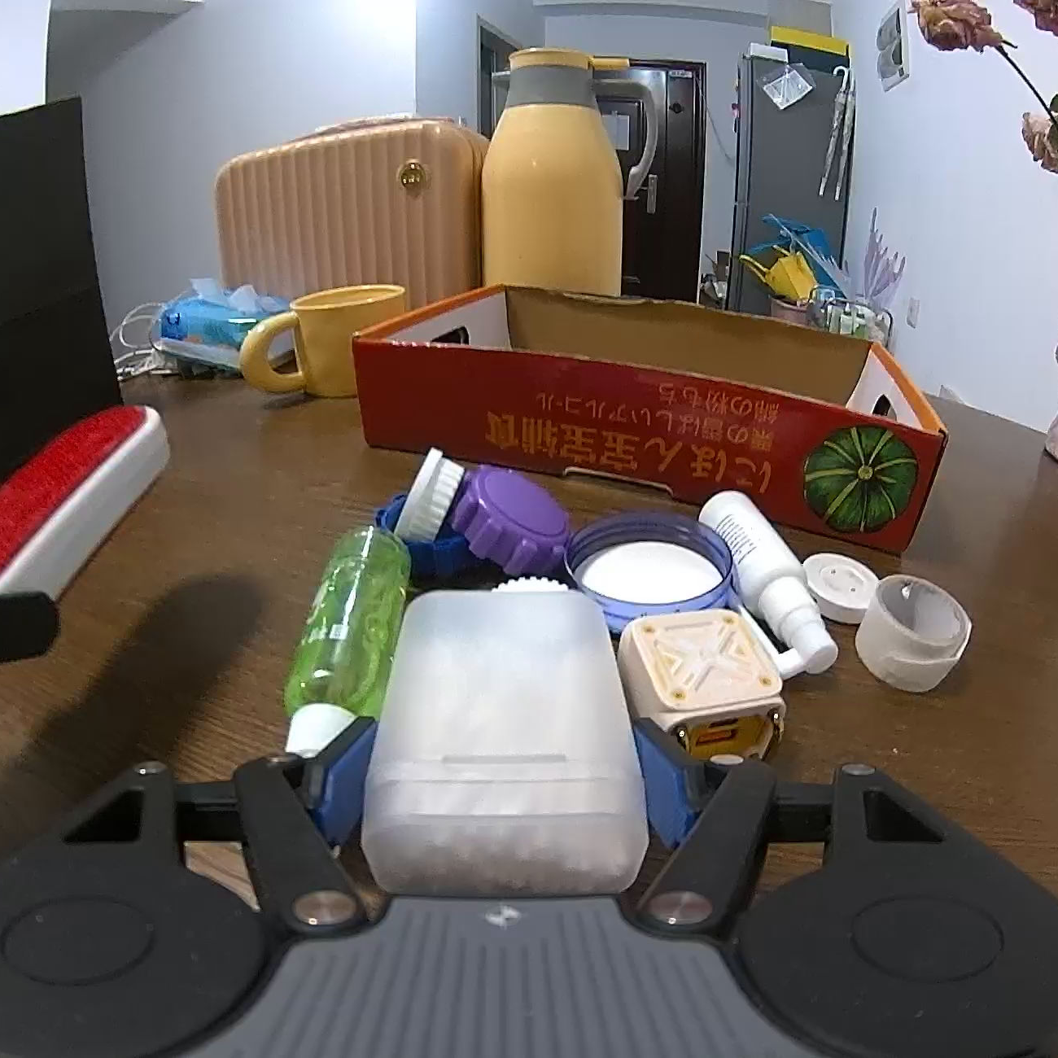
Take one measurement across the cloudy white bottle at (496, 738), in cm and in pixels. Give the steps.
Actual span ≈ 5.4 cm
Edges: (375, 738), (635, 738)
Apparent span = 635 - 375 = 260 px
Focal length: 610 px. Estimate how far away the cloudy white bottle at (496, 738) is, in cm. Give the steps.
Depth = focal length * actual span / apparent span = 610 * 5.4 / 260 = 12.7 cm
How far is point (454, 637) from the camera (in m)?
0.148
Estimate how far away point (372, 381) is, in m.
0.334
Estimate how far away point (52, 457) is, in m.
0.173
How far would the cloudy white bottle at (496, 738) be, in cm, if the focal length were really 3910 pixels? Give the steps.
Depth = focal length * actual span / apparent span = 3910 * 5.4 / 260 = 81.2 cm
